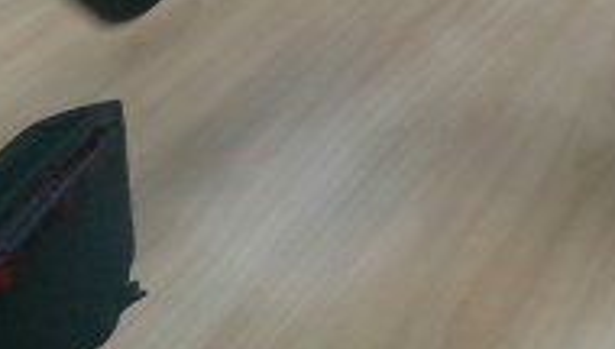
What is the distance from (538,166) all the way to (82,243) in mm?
283

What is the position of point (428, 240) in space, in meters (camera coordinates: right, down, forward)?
(0.053, 0.029, 0.307)

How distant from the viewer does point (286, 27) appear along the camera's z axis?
1.263ft

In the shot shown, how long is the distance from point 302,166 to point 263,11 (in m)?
0.11

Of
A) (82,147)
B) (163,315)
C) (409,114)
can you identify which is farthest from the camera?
(409,114)

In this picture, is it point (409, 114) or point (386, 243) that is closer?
point (386, 243)

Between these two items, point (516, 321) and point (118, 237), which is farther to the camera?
point (516, 321)

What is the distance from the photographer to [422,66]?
368mm

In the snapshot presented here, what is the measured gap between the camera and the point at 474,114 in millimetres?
349

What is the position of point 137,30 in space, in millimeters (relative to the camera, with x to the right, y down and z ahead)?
(-92, -78, 381)

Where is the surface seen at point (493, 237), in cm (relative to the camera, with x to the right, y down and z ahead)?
(8.2, 2.7, 30.8)

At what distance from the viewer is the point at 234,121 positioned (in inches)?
13.57

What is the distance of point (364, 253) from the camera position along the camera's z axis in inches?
11.93

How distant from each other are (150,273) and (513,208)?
16.1 centimetres

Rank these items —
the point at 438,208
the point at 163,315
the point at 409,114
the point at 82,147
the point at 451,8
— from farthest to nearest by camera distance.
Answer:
the point at 451,8 > the point at 409,114 > the point at 438,208 > the point at 163,315 > the point at 82,147

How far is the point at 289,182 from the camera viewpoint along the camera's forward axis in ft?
1.06

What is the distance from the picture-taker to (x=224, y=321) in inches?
11.19

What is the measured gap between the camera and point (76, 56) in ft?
1.21

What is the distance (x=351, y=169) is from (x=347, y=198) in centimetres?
1.6

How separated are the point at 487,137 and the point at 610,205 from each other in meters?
0.07

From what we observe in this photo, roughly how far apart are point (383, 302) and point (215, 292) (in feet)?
0.23

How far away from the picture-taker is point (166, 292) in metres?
0.29

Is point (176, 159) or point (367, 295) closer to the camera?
point (367, 295)
